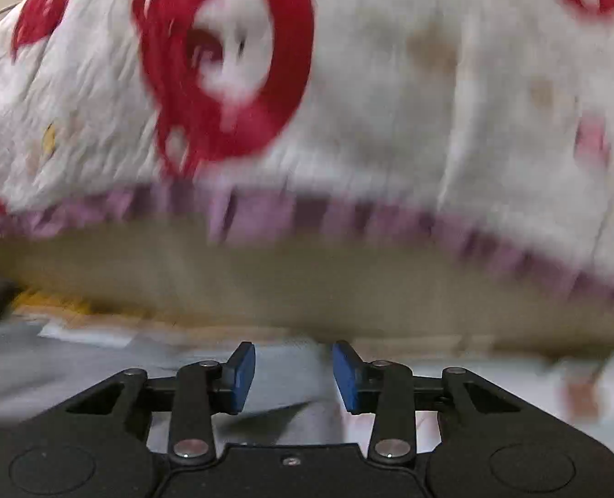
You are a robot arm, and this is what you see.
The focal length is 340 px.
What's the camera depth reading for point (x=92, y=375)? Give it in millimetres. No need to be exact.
377 millimetres
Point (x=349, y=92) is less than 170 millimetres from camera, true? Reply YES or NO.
NO
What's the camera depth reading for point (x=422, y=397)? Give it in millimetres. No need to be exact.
87 millimetres
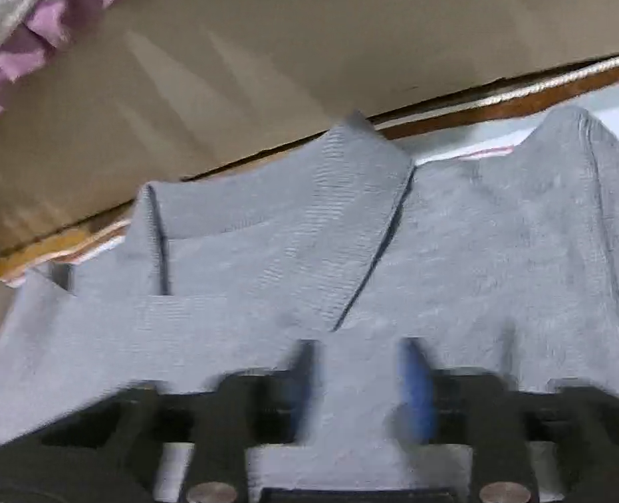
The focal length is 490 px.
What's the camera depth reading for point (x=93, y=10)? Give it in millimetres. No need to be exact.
321 millimetres
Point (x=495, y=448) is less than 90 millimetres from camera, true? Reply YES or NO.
YES
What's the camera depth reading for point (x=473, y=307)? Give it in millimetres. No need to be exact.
217 millimetres
